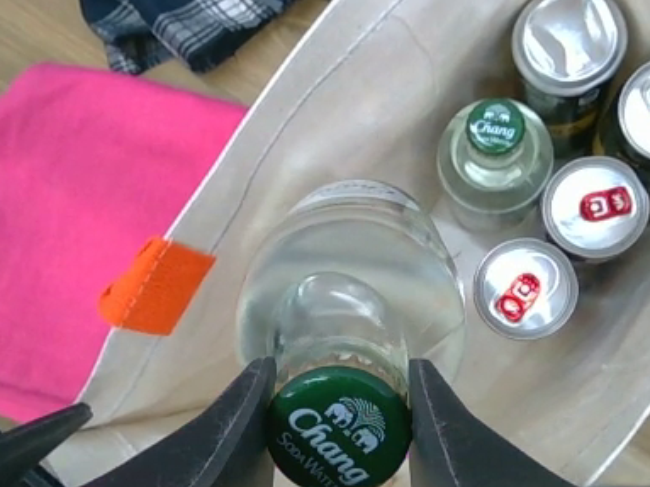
* **breadth of the silver can located at 525,280:** 5.1 cm
* **the dark can located at 571,36–the silver can located at 525,280 distance:** 12.1 cm
